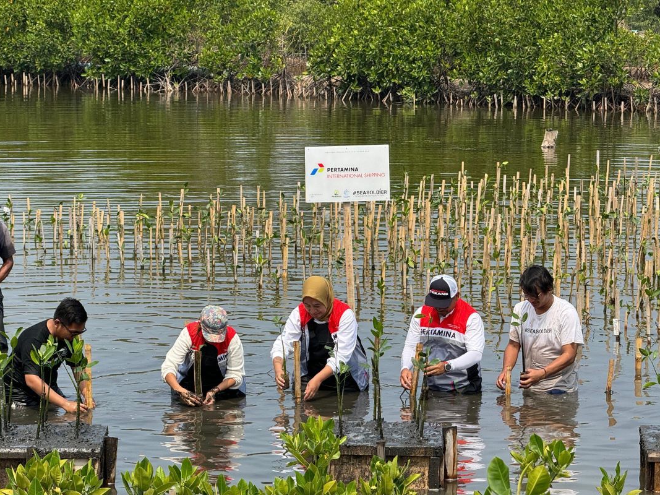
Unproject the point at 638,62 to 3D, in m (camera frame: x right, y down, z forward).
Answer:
(13.93, -8.36, 47.44)

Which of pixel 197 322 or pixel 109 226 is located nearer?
pixel 197 322

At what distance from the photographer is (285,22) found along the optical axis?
207ft

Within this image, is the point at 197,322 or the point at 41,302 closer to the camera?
the point at 197,322

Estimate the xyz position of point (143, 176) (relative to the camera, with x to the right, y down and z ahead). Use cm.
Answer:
(-417, -160, 2355)

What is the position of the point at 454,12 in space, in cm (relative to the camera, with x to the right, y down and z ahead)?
(606, -1147, 5122)

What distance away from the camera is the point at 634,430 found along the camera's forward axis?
8.77m

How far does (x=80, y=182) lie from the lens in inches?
876

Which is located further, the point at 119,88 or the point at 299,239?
the point at 119,88

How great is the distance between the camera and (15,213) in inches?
745

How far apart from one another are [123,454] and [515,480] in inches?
119

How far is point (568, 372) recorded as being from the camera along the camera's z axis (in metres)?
9.27

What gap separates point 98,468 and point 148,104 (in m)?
44.8

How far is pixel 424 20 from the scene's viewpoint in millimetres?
51595

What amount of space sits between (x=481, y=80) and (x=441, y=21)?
4.01 m

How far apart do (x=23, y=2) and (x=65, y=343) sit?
65.8 meters

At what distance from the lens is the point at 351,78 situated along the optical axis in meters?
55.3

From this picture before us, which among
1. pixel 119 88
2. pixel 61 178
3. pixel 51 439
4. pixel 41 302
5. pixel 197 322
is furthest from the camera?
pixel 119 88

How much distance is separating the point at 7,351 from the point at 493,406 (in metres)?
4.99

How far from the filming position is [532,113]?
45815 millimetres

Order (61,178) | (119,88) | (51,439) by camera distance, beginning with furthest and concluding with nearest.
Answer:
(119,88) > (61,178) > (51,439)

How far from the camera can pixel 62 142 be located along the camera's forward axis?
3083cm

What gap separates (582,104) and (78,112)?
22438 millimetres
